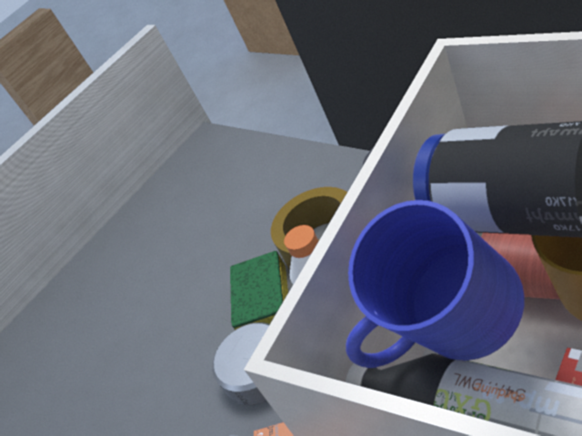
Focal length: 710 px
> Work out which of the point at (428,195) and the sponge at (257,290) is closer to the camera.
Should be the point at (428,195).
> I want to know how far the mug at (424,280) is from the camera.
The camera is 541 millimeters from the mug at (424,280).
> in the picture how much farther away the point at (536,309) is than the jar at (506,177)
It's 178 millimeters deeper.
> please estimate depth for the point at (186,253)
It's about 956 millimeters away.
